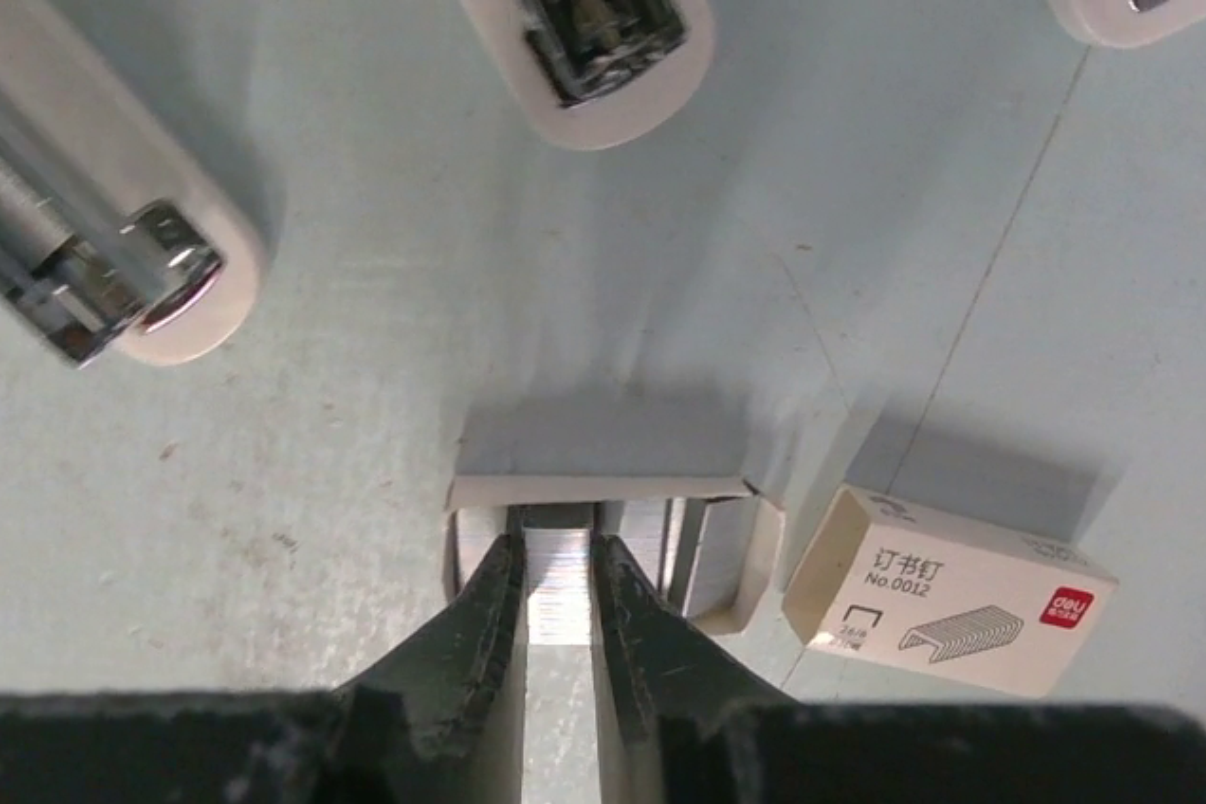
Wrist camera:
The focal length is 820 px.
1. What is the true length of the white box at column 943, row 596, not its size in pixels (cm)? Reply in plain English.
Taking its longest dimension, the white box at column 943, row 596 measures about 5.7 centimetres.
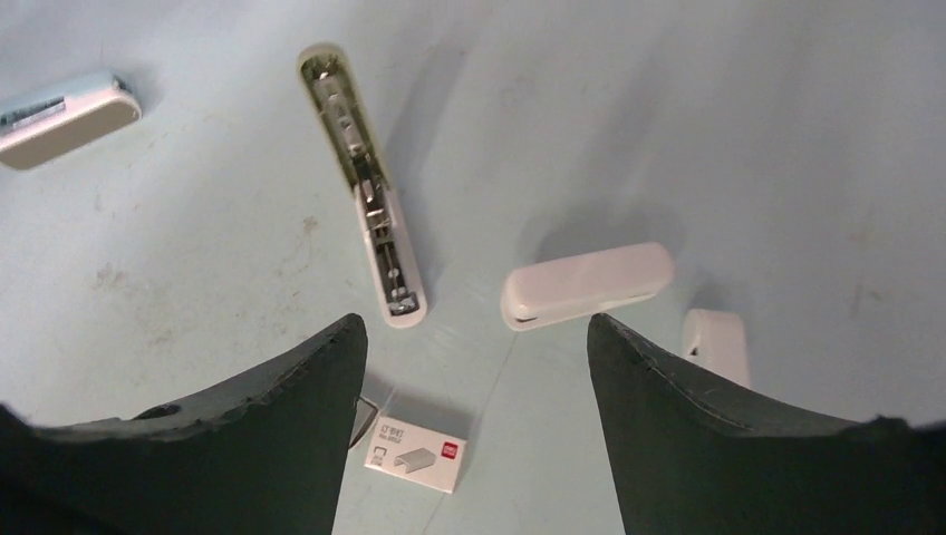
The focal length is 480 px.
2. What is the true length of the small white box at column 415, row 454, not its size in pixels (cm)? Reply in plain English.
Taking its longest dimension, the small white box at column 415, row 454 measures about 5.4 centimetres.
